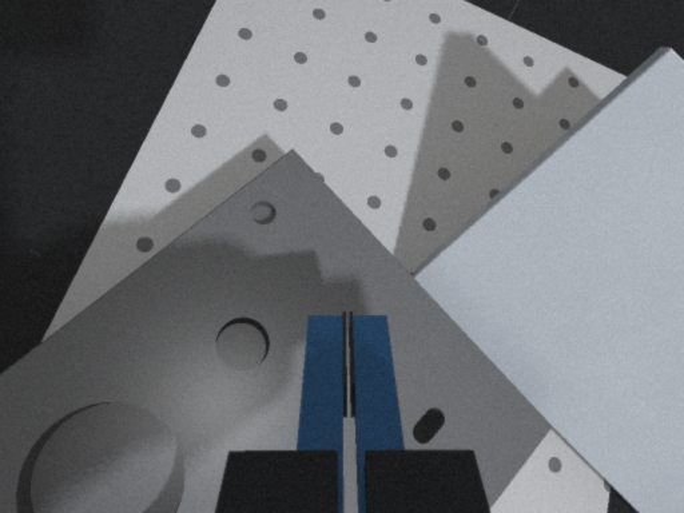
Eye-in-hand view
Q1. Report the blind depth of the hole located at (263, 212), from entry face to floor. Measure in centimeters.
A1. 0.5 cm

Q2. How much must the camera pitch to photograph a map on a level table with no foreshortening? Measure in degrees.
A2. 20 deg

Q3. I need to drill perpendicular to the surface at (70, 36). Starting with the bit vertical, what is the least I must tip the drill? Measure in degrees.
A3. 0 deg

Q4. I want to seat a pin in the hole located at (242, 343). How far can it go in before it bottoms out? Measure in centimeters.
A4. 1.3 cm

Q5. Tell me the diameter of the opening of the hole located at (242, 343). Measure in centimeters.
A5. 1.7 cm

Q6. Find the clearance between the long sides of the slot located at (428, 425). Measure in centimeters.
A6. 0.7 cm

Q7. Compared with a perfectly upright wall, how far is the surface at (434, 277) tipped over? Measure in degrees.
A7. 39 deg

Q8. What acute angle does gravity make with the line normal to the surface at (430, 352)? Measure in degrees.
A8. 0 deg

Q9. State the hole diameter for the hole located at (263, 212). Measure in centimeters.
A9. 0.8 cm

